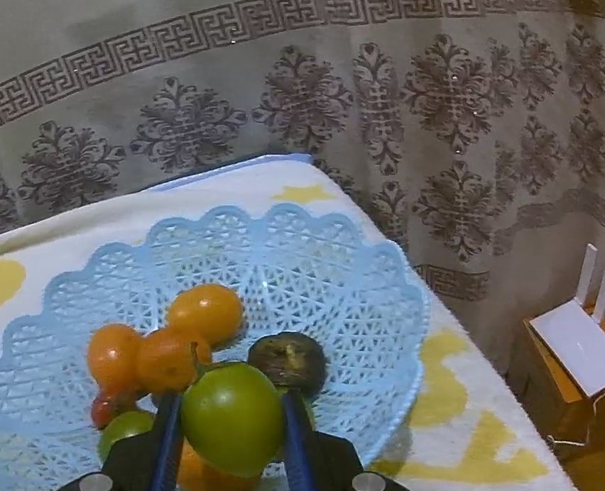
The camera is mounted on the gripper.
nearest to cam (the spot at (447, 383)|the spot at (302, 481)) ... spot at (302, 481)
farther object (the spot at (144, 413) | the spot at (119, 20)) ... spot at (119, 20)
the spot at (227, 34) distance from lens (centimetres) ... 47
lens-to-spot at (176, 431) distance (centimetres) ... 10
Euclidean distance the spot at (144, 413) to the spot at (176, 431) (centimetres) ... 9
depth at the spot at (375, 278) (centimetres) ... 21
